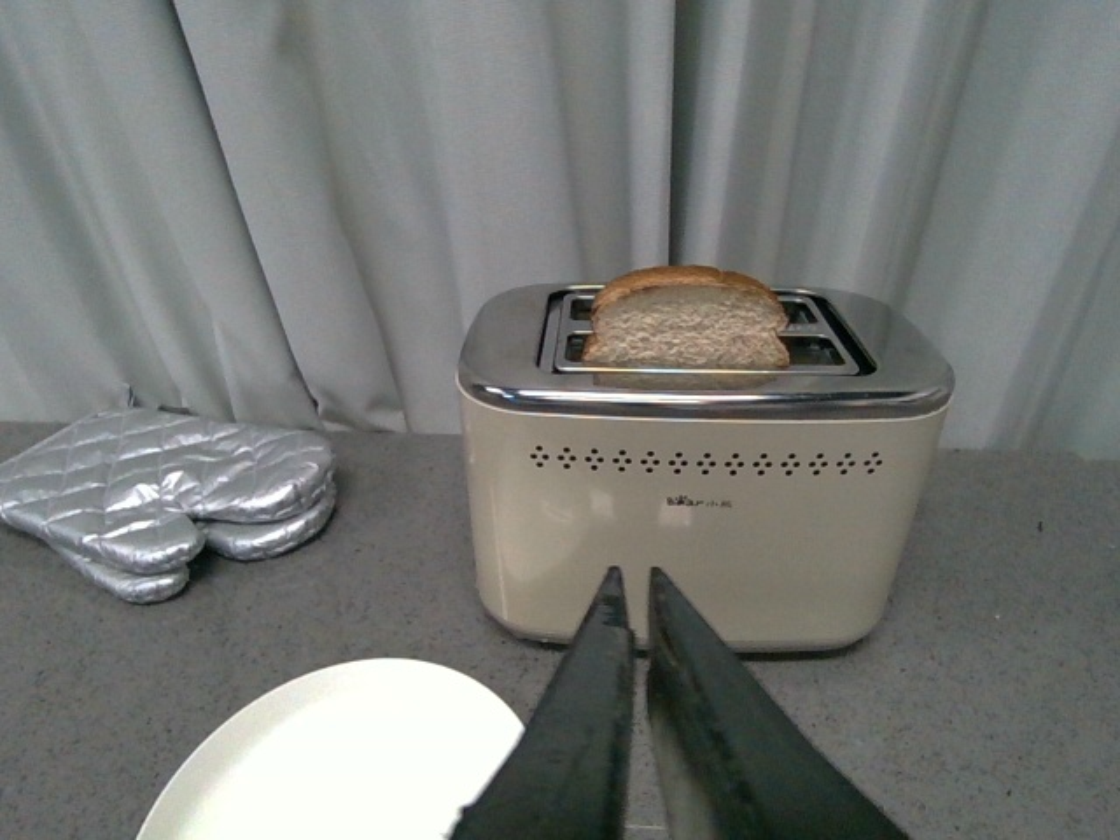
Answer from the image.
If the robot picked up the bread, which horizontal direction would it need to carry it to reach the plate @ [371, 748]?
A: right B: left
B
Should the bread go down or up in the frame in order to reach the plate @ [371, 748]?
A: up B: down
B
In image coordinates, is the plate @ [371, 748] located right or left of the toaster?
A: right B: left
B
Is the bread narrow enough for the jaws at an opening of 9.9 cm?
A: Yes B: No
A
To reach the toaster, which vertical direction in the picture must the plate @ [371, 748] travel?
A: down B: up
B
